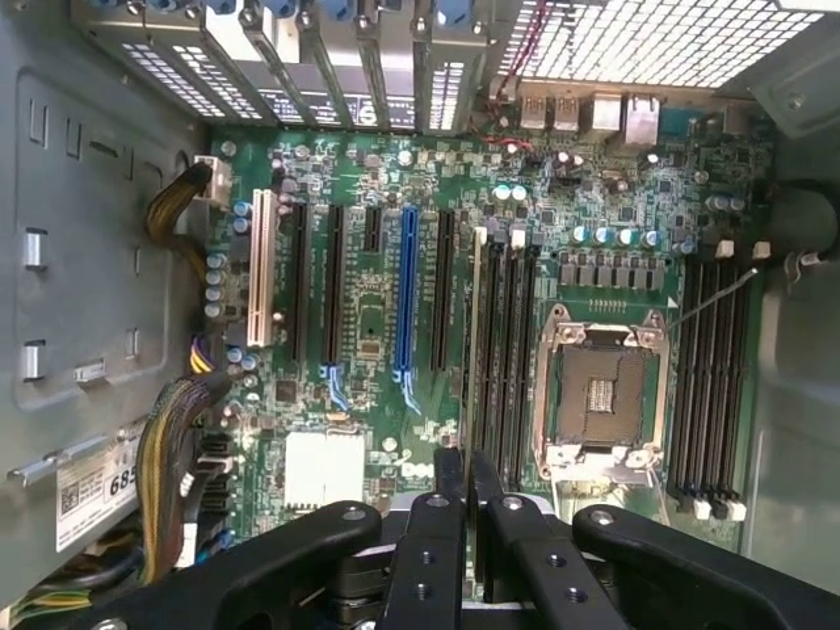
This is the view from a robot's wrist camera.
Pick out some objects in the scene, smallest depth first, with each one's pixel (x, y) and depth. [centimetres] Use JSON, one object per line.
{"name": "multicolored cable bundle", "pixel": [166, 453], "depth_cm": 21.6}
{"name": "multicolored cable bundle", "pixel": [164, 210], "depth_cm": 22.3}
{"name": "multicolored cable bundle", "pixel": [201, 362], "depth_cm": 25.9}
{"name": "white PCI slot", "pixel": [264, 215], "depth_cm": 27.6}
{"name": "black memory slot", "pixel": [301, 213], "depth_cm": 28.1}
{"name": "black memory slot", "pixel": [336, 236], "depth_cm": 28.3}
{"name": "black memory slot", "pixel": [373, 222], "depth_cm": 28.4}
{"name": "black memory slot", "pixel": [446, 223], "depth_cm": 28.7}
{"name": "blue expansion slot", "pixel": [402, 370], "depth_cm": 28.8}
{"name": "black memory slot", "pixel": [528, 284], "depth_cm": 29.2}
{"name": "black memory slot", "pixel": [705, 323], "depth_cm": 29.2}
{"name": "black memory slot", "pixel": [511, 319], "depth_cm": 29.3}
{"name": "green motherboard", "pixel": [383, 302], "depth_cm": 29.4}
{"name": "black memory slot", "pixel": [487, 368], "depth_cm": 29.5}
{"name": "black memory slot", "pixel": [738, 360], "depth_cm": 29.6}
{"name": "black memory slot", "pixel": [677, 463], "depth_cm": 29.9}

